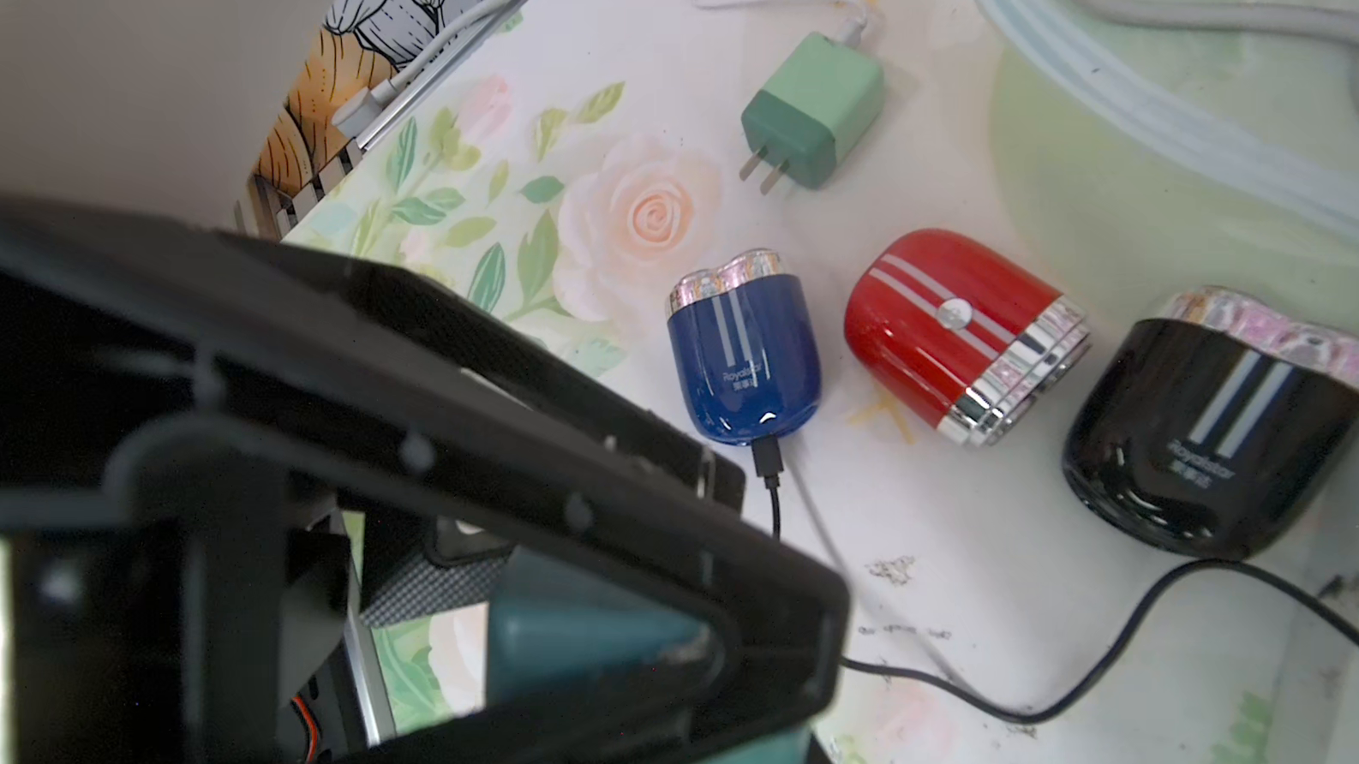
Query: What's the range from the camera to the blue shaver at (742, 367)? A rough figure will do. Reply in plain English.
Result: The blue shaver at (742, 367) lies at roughly 22 cm from the camera.
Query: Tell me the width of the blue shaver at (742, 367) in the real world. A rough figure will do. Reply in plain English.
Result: The blue shaver at (742, 367) has a width of 5 cm.
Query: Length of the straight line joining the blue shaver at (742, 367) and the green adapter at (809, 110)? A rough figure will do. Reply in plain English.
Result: The direct distance between the blue shaver at (742, 367) and the green adapter at (809, 110) works out to 11 cm.
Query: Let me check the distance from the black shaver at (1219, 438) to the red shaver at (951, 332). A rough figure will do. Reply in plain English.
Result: The segment joining the black shaver at (1219, 438) and the red shaver at (951, 332) has a length of 7 cm.
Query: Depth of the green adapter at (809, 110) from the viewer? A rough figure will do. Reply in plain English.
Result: In this image, the depth of the green adapter at (809, 110) is roughly 24 cm.
